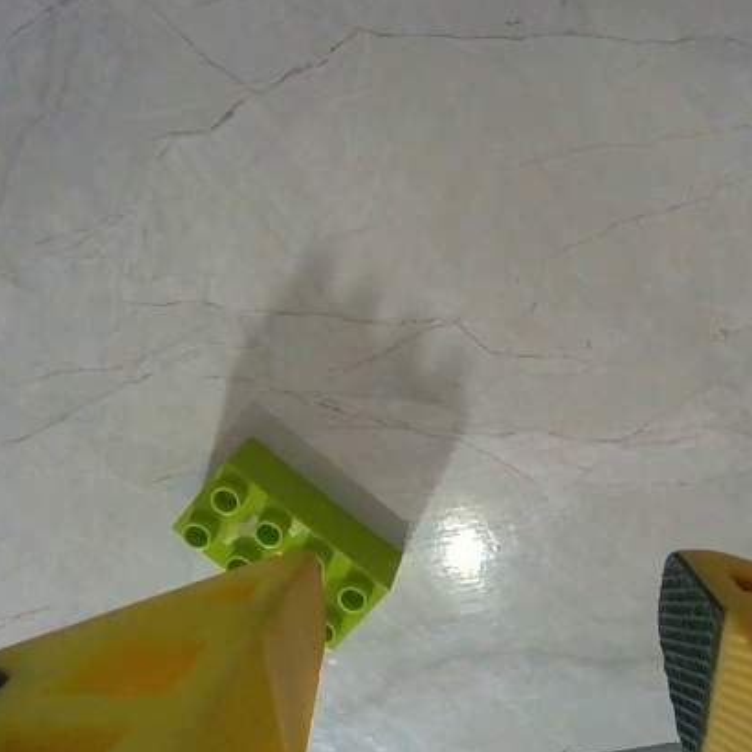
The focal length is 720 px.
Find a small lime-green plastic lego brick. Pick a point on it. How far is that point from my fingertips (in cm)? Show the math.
Where the fingertips would meet: at (492, 591), depth ≈ 9.3 cm
Small lime-green plastic lego brick: at (255, 510), depth ≈ 21.6 cm
Forward = object depth − fingertip depth = 21.6 − 9.3 = 12.3 cm
Right of the fingertips ≈ -6.9 cm
Down from the fingertips ≈ 2.2 cm
Total distance = √(forward² + right² + down²) = √(12.3² + (-6.9)² + 2.2²) = 14.3 cm
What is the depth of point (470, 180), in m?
0.206
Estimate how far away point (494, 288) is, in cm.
21.3
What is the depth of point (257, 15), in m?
0.200
